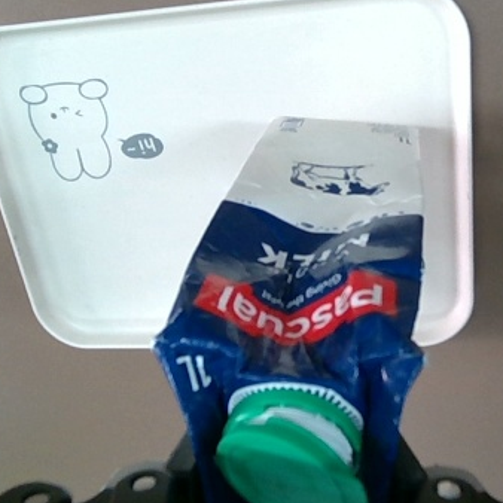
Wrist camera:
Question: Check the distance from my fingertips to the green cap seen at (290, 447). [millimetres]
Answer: 49

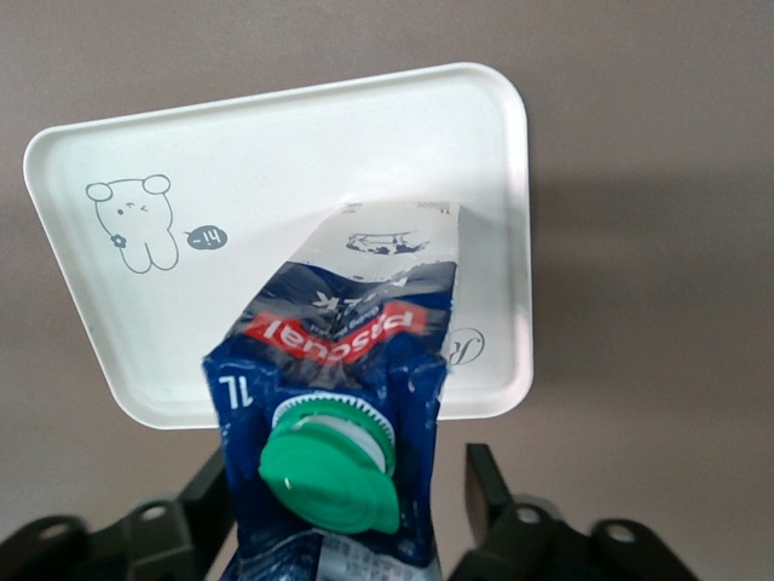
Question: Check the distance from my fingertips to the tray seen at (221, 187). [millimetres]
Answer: 203

